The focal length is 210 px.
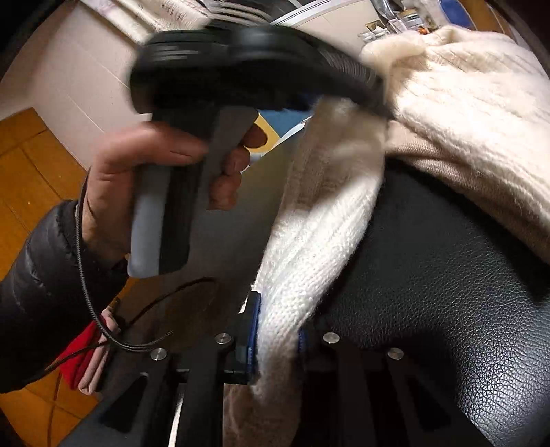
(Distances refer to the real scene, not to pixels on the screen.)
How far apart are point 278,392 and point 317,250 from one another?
78mm

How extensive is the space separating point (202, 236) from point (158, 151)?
0.299 m

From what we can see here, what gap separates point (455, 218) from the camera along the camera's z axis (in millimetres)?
87

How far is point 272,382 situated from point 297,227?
3.47 inches

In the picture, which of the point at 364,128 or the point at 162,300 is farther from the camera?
the point at 162,300

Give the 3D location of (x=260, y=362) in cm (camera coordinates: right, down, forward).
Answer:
(-0.7, 5.7, 8.7)

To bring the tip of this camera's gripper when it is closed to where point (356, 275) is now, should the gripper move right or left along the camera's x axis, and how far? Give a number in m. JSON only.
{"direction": "right", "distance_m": 0.046}

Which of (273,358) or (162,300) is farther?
(162,300)

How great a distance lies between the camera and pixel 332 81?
0.071 m

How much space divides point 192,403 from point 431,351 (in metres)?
0.092

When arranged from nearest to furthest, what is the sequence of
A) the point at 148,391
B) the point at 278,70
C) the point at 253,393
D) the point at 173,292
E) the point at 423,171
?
the point at 148,391 → the point at 278,70 → the point at 253,393 → the point at 423,171 → the point at 173,292

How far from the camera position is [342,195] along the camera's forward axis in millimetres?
127

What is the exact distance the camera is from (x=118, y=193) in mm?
91

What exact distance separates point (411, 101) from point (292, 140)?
0.305 m

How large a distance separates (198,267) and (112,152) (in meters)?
0.229

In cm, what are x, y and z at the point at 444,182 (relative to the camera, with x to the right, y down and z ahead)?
(11.1, -3.8, 10.1)

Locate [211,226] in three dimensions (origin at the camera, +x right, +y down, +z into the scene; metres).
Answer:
(-0.113, -0.025, 0.366)

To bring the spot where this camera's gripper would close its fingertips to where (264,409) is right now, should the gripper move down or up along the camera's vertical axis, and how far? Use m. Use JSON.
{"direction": "down", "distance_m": 0.050}

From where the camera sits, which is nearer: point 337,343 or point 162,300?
point 337,343

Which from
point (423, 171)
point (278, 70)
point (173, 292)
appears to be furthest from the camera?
point (173, 292)

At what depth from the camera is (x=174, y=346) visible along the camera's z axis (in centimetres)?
19.8

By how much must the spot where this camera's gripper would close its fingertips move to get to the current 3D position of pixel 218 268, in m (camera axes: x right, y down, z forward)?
(-0.066, -0.004, 0.110)

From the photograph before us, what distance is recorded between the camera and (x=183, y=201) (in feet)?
0.345

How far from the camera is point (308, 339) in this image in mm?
81

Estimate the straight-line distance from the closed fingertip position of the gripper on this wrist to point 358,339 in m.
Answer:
0.057

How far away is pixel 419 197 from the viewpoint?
0.114 m

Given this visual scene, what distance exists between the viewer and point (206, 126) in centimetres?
9.2
